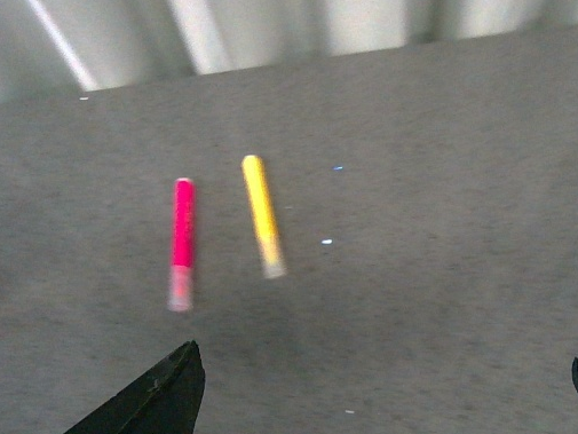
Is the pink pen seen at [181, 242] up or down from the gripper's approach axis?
down
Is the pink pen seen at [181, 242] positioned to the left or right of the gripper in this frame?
left
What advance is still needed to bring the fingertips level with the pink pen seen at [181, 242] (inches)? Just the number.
10.6
